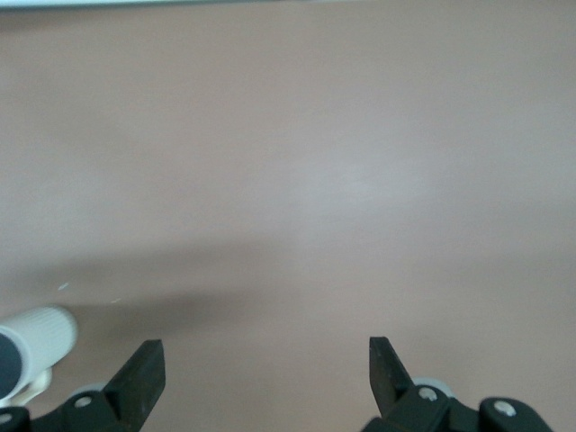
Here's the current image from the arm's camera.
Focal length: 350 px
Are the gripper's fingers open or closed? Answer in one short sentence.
The gripper's fingers are open, with a wide gap between them.
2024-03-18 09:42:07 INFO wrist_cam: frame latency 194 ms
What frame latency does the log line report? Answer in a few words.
194 ms
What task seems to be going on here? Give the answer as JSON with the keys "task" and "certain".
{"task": "unclear; the open gripper is over a mostly bare surface with a white cylindrical object near the edge", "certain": false}
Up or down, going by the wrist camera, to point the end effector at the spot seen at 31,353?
Down.
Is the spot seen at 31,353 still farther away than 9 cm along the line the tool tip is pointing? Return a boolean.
True
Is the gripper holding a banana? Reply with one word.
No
